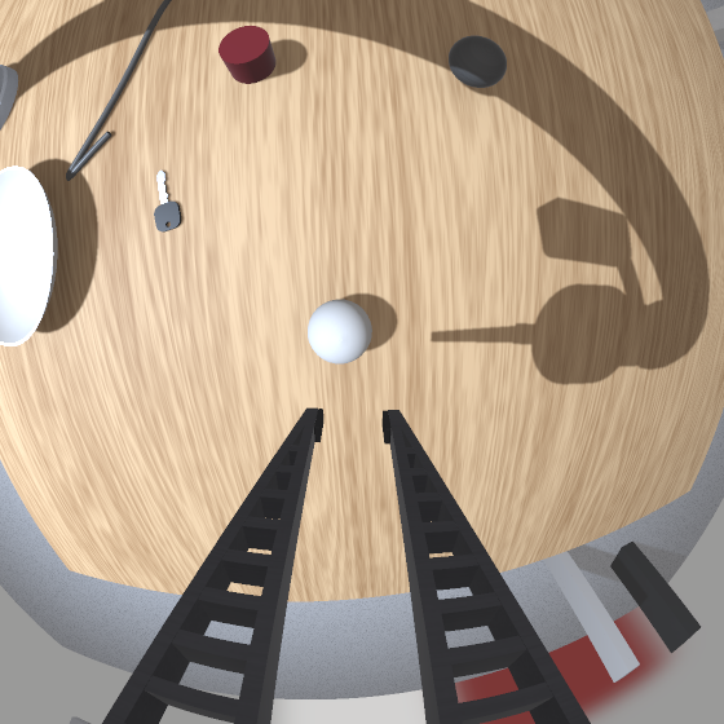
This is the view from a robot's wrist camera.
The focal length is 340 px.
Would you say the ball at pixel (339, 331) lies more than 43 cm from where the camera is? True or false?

false

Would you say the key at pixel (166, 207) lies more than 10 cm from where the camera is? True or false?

true

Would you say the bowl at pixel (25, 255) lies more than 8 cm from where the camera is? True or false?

true

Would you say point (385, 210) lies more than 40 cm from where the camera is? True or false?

false

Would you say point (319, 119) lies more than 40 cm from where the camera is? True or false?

false

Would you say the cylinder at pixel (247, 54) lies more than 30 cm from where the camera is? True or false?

false

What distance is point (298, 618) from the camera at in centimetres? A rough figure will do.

172 cm

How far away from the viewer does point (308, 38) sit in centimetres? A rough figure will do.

16 cm

